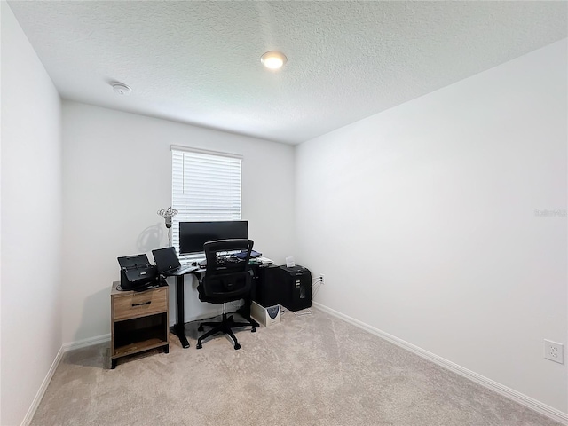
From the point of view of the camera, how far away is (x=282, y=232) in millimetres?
4121

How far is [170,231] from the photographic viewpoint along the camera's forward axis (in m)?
3.16

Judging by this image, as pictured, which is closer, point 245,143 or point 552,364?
point 552,364

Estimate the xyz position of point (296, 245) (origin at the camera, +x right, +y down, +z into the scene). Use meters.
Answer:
(0.21, 0.53, 4.21)

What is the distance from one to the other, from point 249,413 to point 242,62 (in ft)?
8.27

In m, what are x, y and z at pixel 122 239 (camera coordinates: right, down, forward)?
(-1.81, 0.29, 2.87)

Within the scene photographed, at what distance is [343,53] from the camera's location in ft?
6.07

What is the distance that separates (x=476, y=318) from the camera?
213 cm

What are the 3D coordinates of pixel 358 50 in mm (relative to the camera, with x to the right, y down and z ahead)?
(521, -1145, 1812)

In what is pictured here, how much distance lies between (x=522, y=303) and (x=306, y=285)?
236cm

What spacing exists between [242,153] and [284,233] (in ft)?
4.62

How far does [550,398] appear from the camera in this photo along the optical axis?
1758mm

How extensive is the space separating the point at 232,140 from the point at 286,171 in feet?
3.28

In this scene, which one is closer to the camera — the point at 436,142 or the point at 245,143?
the point at 436,142

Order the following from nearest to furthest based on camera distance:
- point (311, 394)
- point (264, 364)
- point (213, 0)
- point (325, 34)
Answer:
point (213, 0) < point (325, 34) < point (311, 394) < point (264, 364)

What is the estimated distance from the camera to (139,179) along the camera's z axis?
9.78 ft

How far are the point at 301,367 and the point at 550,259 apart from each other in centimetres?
204

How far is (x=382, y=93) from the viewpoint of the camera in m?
2.46

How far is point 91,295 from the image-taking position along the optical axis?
272 cm

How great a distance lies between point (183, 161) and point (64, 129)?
1173mm

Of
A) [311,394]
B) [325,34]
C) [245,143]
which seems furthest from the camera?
[245,143]

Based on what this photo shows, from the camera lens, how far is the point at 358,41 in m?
1.72

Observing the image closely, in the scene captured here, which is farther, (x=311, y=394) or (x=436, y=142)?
(x=436, y=142)
